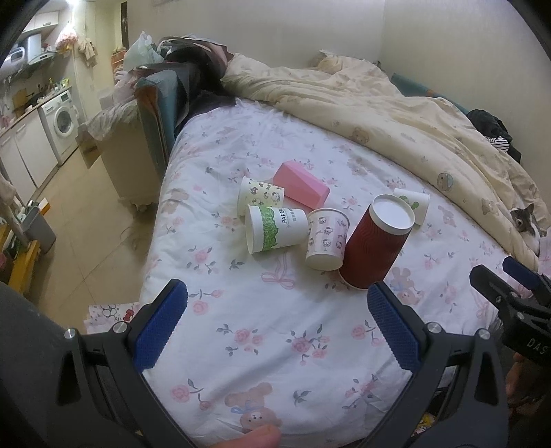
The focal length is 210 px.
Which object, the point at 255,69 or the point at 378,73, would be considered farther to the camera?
the point at 378,73

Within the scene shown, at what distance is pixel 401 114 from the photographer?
2.252 ft

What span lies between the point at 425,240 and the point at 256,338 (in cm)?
36.6

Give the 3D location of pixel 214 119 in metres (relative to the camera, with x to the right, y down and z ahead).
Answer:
(-0.206, -0.335, 0.625)

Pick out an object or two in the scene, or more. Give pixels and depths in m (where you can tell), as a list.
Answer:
- floor (86, 213)
- dark red ribbed cup (376, 244): 0.229 m
- pink-print cup (326, 240): 0.276 m
- yellow-print cup (259, 195): 0.329 m
- pink box (301, 184): 0.370 m

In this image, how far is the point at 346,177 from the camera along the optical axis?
1.574 feet

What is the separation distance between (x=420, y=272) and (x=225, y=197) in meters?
0.387

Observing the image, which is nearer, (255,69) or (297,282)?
(297,282)

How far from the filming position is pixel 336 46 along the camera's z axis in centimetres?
119.6

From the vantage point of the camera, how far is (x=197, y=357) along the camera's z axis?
187mm

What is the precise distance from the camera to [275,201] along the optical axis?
332 mm

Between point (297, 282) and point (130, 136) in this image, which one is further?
point (130, 136)

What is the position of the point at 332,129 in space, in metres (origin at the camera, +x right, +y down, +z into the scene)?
(0.178, -0.295, 0.624)

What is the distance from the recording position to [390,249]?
0.225 meters

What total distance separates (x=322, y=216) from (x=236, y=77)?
3.144ft

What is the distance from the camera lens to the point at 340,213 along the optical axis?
299mm

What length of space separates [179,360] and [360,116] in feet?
2.391

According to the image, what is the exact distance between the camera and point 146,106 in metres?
0.404
